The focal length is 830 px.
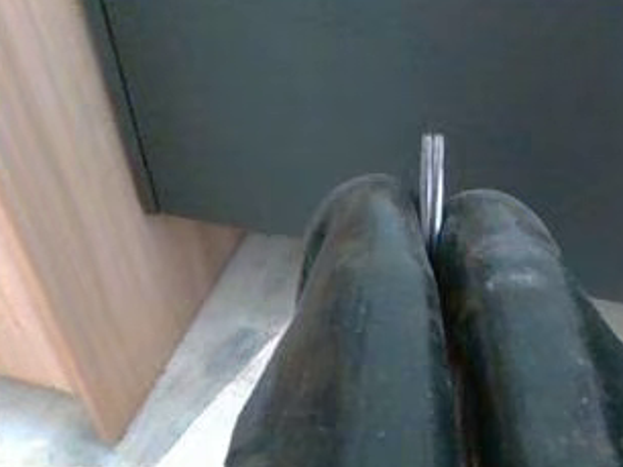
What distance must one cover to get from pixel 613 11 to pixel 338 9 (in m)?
0.205

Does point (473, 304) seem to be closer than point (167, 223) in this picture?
Yes

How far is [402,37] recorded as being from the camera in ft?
2.092

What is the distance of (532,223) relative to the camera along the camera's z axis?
82 millimetres

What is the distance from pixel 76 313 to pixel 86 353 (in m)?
0.050

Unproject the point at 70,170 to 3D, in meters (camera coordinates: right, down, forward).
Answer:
(-0.211, -0.055, 0.757)

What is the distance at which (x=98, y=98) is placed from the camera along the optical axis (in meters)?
0.774

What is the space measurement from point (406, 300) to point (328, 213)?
0.075 feet

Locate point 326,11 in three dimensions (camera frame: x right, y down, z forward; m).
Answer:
(0.013, -0.171, 0.644)

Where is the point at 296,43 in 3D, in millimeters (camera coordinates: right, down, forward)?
(-11, -152, 673)

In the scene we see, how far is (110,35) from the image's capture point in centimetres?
73.2

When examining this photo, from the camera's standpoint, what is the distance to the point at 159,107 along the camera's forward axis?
0.772 metres

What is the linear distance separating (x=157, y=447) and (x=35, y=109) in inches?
15.82

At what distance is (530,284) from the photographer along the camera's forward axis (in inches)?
2.69

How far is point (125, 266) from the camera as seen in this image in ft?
2.846

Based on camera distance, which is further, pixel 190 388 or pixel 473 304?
pixel 190 388

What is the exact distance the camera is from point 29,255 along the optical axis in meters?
0.731

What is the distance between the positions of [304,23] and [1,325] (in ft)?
1.371

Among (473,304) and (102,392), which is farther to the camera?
(102,392)

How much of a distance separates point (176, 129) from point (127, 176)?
8.9 centimetres

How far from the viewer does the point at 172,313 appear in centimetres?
97.6
